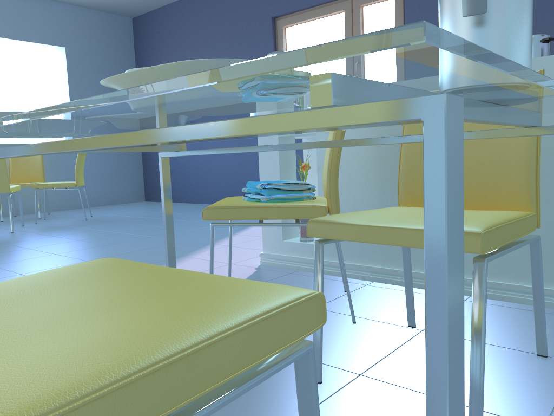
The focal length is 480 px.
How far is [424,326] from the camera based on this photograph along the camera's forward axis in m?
1.44

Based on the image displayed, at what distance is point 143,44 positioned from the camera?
6.42m

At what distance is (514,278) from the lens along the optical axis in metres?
1.62

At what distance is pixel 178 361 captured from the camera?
359mm

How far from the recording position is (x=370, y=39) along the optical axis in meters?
0.29

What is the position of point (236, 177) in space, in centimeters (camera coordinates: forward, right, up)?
(554, -47, 35)

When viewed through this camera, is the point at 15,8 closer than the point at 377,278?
No

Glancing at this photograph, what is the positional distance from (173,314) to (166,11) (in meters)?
6.31

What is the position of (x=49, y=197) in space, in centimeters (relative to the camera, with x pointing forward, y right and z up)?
(576, -273, 13)

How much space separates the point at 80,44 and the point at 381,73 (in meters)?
6.46

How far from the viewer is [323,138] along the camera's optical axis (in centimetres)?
207

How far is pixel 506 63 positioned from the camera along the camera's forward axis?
385 mm

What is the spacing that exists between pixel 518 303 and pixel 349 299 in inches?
23.8

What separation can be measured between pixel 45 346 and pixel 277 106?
35 cm

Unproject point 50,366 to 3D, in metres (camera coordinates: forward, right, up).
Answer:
(0.34, -0.16, -0.11)

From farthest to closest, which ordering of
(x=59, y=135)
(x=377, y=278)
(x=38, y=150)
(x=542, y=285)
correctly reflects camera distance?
(x=377, y=278) > (x=542, y=285) > (x=59, y=135) > (x=38, y=150)

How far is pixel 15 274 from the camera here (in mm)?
2390

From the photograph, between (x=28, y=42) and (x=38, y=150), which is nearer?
(x=38, y=150)

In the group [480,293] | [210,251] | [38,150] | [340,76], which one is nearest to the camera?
[340,76]

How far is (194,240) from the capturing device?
126 inches

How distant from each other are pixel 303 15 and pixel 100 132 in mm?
4310

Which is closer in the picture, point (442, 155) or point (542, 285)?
point (442, 155)

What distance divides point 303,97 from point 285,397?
77 cm
